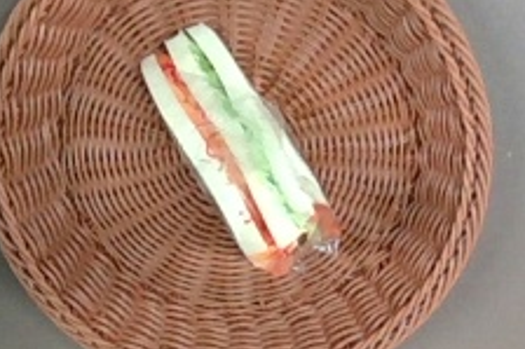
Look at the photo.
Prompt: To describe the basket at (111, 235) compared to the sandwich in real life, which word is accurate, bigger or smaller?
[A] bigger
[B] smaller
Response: A

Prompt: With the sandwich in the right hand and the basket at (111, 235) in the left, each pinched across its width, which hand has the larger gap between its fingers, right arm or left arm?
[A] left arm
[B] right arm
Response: A

